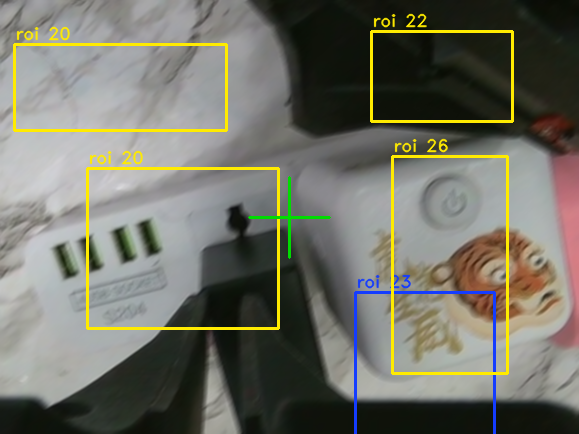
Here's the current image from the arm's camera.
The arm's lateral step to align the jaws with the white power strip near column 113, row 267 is 4.2 centimeters to the left.
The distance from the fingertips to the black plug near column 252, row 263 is 1.8 centimeters.
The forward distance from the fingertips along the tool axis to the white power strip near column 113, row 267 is 3.6 centimeters.
